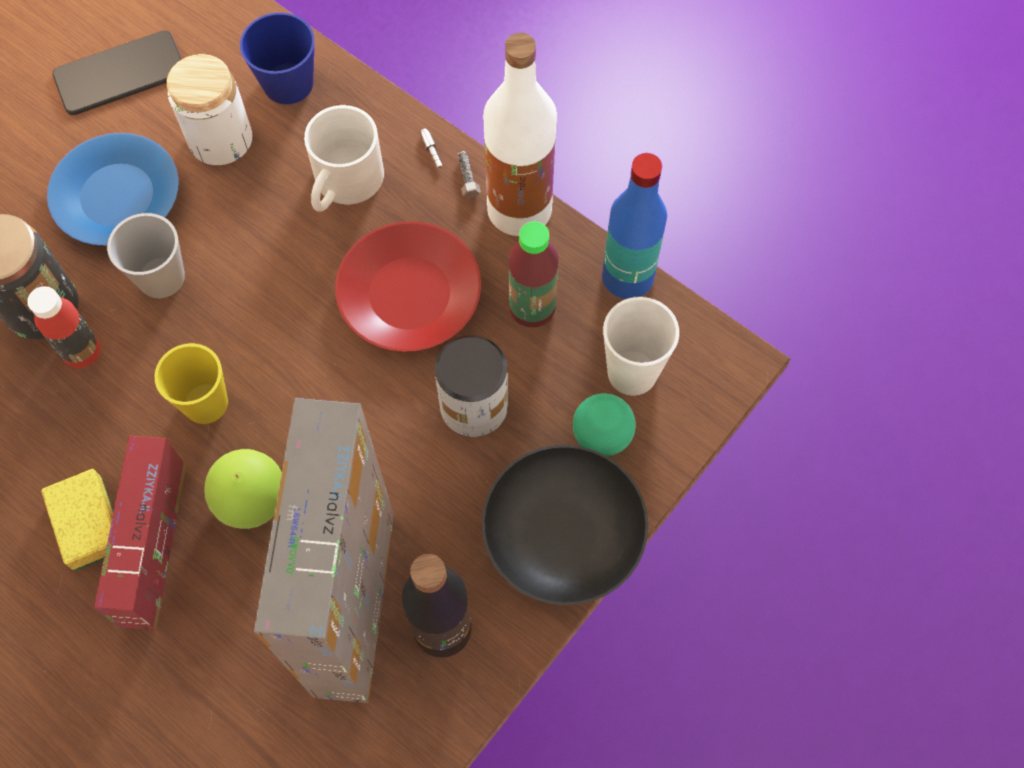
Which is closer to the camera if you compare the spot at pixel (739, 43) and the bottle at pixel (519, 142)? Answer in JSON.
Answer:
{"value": "bottle at pixel (519, 142)"}
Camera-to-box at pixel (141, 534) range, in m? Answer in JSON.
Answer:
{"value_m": 1.25}
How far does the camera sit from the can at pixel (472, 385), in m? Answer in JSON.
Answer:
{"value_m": 1.29}
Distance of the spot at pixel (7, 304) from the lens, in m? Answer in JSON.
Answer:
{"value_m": 1.35}
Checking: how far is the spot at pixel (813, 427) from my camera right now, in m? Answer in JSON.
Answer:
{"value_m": 2.24}
